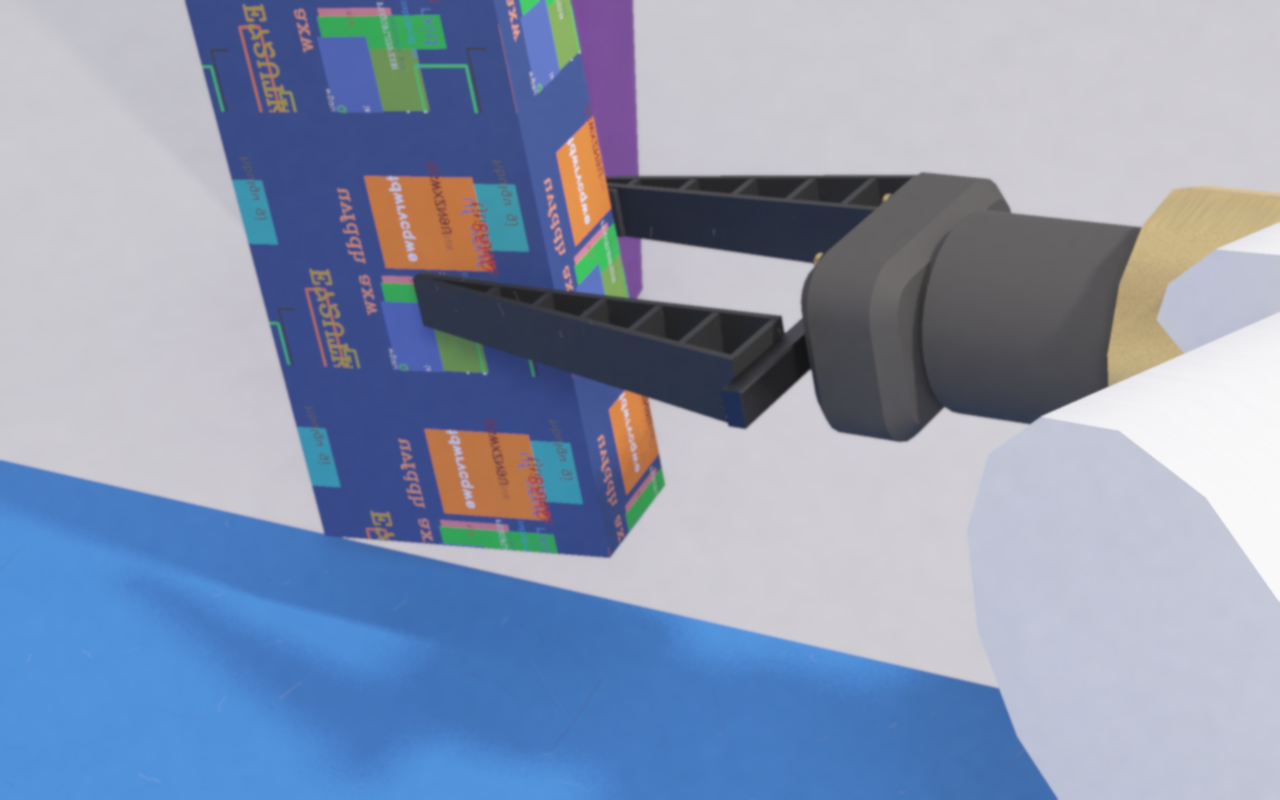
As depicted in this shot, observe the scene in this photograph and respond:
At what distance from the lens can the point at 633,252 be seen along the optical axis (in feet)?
8.118

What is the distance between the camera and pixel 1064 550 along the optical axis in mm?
510

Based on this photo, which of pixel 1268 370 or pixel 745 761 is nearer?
pixel 1268 370

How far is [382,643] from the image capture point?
0.873m

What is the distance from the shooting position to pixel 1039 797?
0.813m

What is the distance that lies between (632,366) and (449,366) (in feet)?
0.315

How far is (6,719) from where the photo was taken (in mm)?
851

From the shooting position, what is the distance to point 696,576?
7.260 feet

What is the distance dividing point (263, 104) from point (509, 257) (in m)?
0.079

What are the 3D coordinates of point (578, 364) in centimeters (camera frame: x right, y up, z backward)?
(-1.6, 0.9, -74.7)

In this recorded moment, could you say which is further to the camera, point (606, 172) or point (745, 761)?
point (606, 172)

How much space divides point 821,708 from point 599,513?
0.090 meters

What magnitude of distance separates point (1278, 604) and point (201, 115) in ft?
7.859

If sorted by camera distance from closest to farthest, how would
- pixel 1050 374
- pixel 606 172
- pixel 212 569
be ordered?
pixel 1050 374, pixel 212 569, pixel 606 172

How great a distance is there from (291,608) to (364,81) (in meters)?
0.188

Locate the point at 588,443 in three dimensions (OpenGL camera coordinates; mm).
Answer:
(-14, -12, -807)

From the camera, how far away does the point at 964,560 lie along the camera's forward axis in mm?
2219

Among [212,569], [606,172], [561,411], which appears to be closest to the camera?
[561,411]

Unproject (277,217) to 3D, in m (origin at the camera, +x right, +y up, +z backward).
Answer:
(-0.100, 0.050, -0.811)

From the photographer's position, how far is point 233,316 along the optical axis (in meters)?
2.509

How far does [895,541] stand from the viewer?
7.348ft

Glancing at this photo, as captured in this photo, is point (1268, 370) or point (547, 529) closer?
point (1268, 370)

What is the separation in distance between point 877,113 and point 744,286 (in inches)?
12.31
